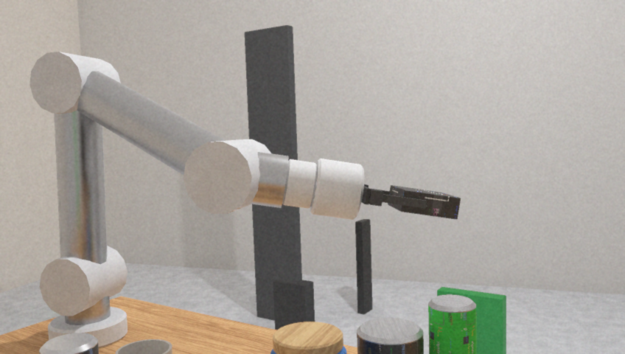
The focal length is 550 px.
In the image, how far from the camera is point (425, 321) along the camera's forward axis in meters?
2.823

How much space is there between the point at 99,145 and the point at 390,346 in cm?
56.9

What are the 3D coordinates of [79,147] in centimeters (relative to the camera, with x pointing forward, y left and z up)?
(85.7, 36.3, 4.6)

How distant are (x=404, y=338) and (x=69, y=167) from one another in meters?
0.579

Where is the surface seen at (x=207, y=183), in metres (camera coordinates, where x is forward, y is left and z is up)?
(0.693, 0.132, -0.008)

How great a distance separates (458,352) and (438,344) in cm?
2.2

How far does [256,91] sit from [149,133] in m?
2.116

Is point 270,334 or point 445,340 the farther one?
point 270,334

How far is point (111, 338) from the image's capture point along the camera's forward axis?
0.884 m

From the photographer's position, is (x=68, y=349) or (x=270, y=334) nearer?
(x=68, y=349)

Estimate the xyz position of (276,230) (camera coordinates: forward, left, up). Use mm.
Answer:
(2850, 185, -277)

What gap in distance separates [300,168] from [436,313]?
0.250m

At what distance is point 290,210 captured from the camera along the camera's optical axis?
109.78 inches

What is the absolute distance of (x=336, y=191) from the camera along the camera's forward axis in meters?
0.712

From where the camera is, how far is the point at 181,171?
747mm

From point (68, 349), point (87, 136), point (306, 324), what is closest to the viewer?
point (68, 349)

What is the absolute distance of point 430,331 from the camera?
2.054 ft

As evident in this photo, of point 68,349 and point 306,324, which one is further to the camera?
point 306,324

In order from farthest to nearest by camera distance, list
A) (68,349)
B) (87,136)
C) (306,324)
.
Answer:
1. (87,136)
2. (306,324)
3. (68,349)

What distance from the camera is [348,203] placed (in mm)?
717

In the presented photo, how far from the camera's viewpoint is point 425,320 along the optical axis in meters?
2.844

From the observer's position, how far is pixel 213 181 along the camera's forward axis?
691mm

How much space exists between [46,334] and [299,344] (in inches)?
23.93
